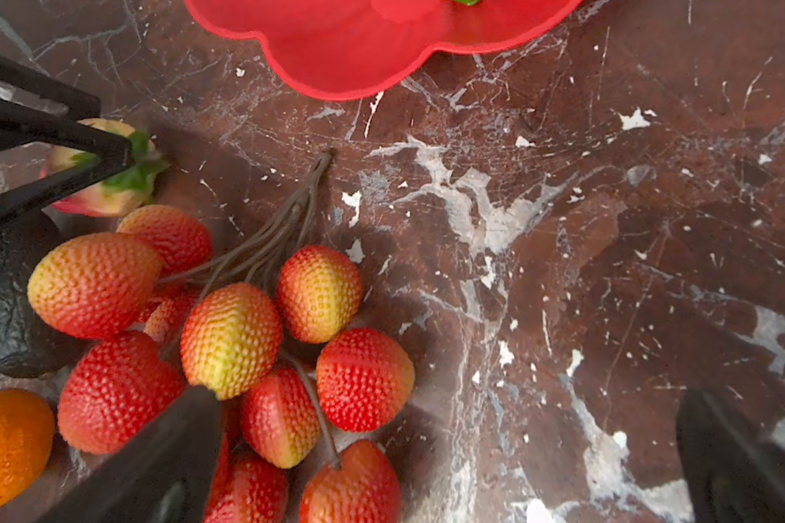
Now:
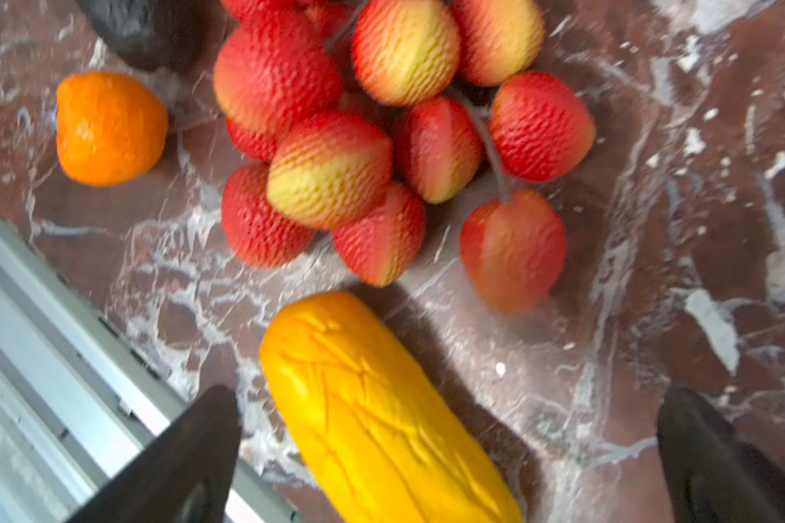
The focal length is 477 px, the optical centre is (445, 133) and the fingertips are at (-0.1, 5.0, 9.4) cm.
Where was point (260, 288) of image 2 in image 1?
out of view
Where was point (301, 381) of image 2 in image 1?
out of view
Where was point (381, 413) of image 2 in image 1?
out of view
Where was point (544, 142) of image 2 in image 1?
[359, 402]
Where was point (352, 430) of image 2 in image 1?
out of view
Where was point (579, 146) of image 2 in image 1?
[398, 391]
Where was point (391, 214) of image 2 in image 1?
[238, 500]
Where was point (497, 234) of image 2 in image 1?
[318, 514]
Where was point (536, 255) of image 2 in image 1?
out of view
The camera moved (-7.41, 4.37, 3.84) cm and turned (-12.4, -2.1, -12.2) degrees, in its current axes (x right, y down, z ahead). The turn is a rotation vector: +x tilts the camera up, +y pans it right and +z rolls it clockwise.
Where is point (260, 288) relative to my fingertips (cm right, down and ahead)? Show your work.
In image 1: out of view, so can't triangulate
Depth ≈ 21.7 cm
Right of the camera ≈ -8.4 cm
Down from the camera ≈ 6.6 cm
Offset = (right, down, depth) − fingertips = (-8.4, 6.6, 21.7) − (-0.1, 5.0, 9.4) = (-8.3, 1.6, 12.3) cm
Would the fingertips close on that exact spot? no
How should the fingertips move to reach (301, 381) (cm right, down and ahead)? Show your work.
In image 1: out of view, so can't triangulate
Depth ≈ 16.1 cm
Right of the camera ≈ -4.9 cm
Down from the camera ≈ 7.9 cm
Offset = (right, down, depth) − fingertips = (-4.9, 7.9, 16.1) − (-0.1, 5.0, 9.4) = (-4.8, 2.9, 6.7) cm
Would the fingertips close on that exact spot? no
